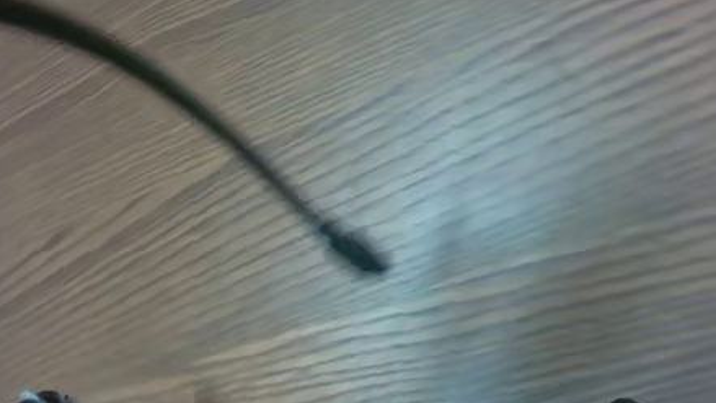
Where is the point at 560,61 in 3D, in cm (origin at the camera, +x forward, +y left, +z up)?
(29.7, -11.1, 7.7)

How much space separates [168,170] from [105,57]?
9.8 cm

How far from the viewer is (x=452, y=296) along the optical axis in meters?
0.304

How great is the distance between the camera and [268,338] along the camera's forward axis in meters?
0.332

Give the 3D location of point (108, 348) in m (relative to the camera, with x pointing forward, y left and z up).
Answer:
(0.364, 0.177, -0.104)

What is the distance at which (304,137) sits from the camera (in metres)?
0.334

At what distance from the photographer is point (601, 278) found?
28.4 centimetres

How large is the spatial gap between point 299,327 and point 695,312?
0.219 m

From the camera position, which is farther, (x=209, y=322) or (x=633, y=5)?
(x=209, y=322)

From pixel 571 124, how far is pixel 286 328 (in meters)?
0.206

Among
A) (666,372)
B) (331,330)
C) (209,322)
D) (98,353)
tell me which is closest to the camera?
(666,372)

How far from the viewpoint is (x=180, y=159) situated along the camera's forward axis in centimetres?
35.7

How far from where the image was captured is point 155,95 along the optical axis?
0.365 metres

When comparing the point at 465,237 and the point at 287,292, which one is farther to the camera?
the point at 287,292

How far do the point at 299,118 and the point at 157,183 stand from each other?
0.111m

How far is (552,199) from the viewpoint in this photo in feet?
0.961

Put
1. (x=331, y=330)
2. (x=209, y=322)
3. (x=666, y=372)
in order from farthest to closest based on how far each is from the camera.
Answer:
(x=209, y=322), (x=331, y=330), (x=666, y=372)

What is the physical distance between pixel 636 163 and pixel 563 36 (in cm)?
8.0

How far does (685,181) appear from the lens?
277 millimetres

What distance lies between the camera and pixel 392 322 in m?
0.312

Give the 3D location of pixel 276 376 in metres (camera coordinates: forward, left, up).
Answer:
(0.330, 0.052, -0.111)

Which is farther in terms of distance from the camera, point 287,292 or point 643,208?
point 287,292

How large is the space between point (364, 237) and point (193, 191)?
0.122 meters
